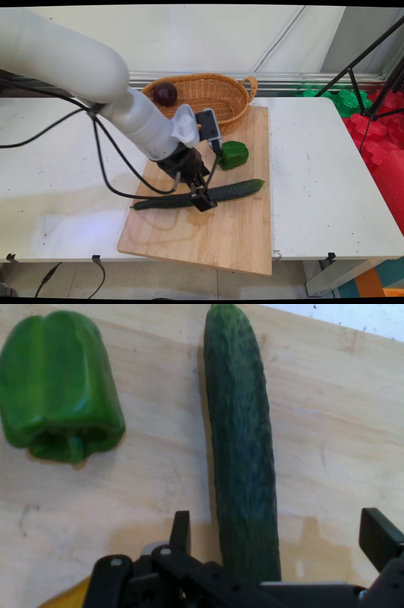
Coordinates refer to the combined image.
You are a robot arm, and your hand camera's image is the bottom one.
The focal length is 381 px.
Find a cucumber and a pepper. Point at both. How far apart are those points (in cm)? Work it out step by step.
Cucumber: pixel (243, 456), depth ≈ 22.8 cm
Pepper: pixel (56, 386), depth ≈ 21.8 cm
Gap in the image plane ≈ 11.4 cm
Depth gap = 22.8 − 21.8 = 1.0 cm
Straight-line distance = √(gap in the image plane² + depth gap²) = √(11.4² + 1.0²) = 11.4 cm
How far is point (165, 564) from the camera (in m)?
0.123
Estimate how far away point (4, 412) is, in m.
0.217
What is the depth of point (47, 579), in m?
0.258
